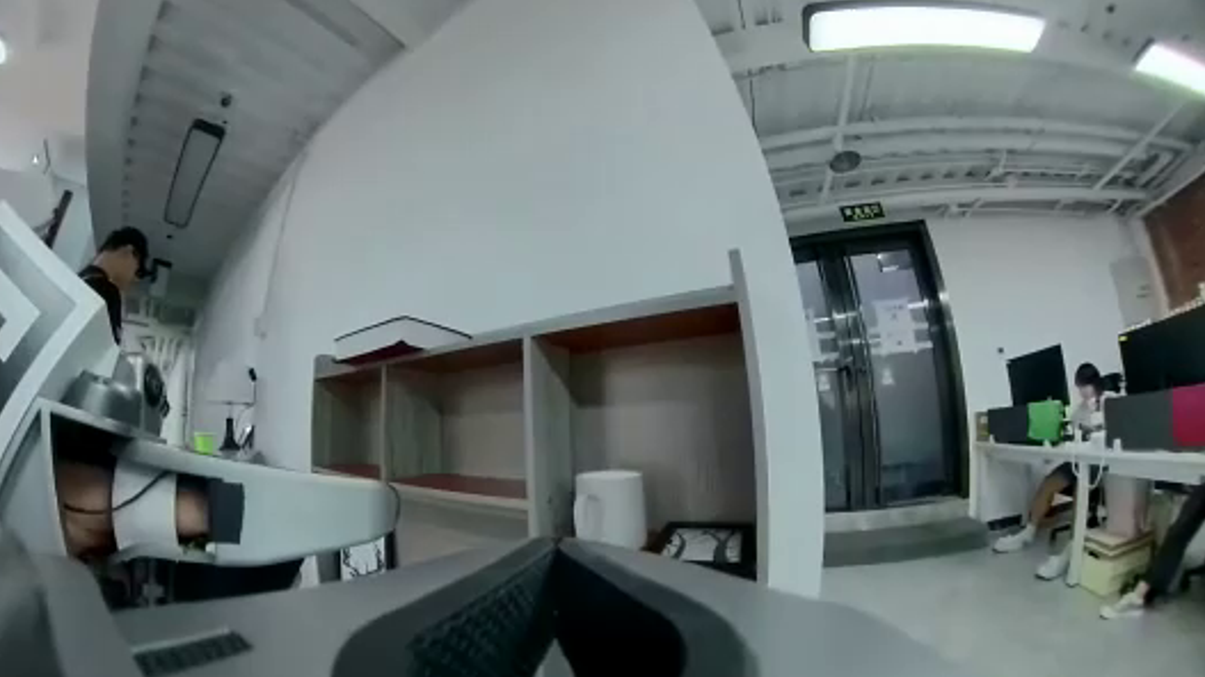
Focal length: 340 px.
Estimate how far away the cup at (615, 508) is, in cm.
38.9
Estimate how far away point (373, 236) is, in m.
0.884
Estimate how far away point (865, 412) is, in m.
2.233
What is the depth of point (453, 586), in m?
0.073
